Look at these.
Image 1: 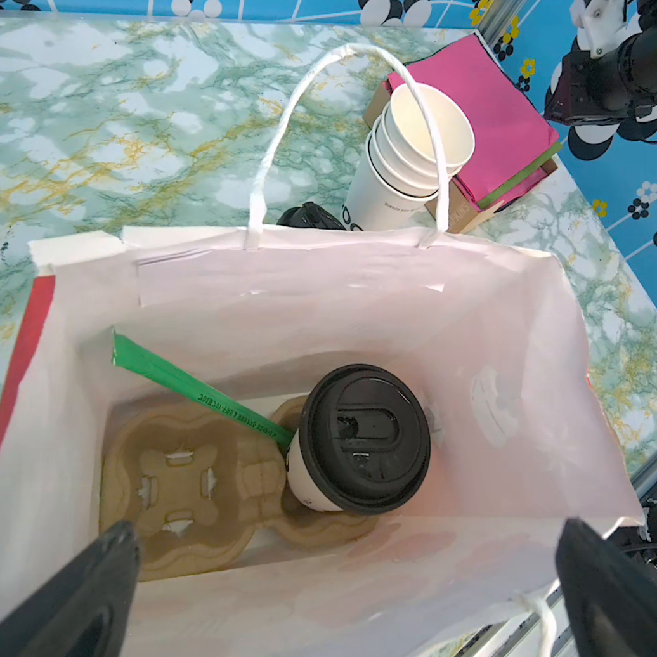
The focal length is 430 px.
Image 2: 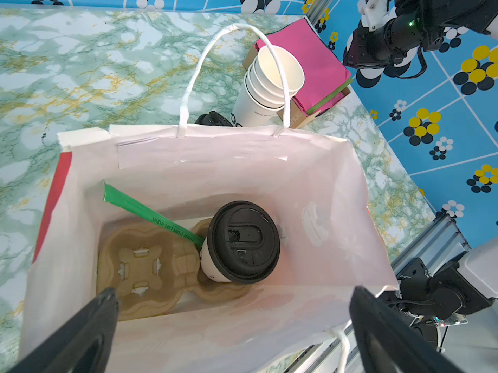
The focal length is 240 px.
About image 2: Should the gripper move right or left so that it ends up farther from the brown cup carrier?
right
